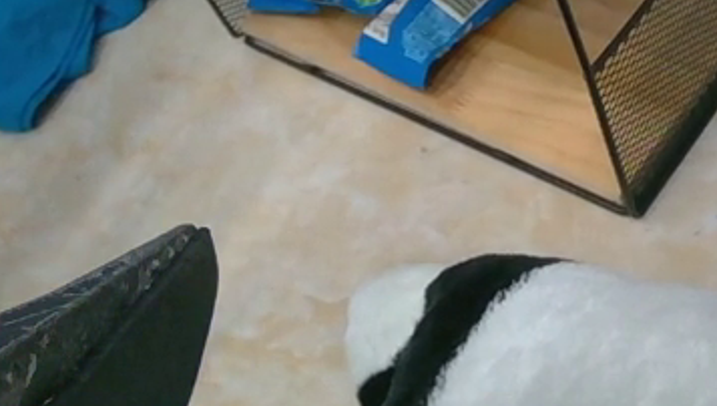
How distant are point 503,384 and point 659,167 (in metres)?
0.21

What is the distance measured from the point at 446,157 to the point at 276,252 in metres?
0.10

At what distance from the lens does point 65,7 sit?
609mm

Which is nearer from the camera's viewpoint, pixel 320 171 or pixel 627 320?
pixel 627 320

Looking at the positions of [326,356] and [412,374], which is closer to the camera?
[412,374]

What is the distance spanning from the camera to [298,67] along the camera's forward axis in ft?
1.71

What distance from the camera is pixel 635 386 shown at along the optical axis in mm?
167

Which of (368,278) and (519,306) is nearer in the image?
(519,306)

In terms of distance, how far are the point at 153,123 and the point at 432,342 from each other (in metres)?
0.36

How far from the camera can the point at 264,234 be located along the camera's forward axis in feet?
1.50

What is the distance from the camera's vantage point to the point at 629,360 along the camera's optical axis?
0.17 meters

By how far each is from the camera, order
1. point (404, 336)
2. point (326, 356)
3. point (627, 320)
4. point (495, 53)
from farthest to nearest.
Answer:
point (495, 53)
point (326, 356)
point (404, 336)
point (627, 320)

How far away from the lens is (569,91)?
403 millimetres

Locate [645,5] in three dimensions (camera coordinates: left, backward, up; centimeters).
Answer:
(-10.8, -31.2, 7.4)

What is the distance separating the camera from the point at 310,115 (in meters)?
0.49

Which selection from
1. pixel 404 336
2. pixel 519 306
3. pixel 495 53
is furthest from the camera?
pixel 495 53

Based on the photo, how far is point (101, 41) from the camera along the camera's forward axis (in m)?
0.63

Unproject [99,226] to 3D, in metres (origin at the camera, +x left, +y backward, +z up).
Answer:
(0.141, -0.513, -0.012)

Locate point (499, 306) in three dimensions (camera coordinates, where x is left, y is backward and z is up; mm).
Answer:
(-36, -218, -26)

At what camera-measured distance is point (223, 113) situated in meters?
0.53

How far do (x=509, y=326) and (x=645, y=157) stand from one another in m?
0.18

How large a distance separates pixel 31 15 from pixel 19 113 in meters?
0.07

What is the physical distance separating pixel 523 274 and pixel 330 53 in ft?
0.93
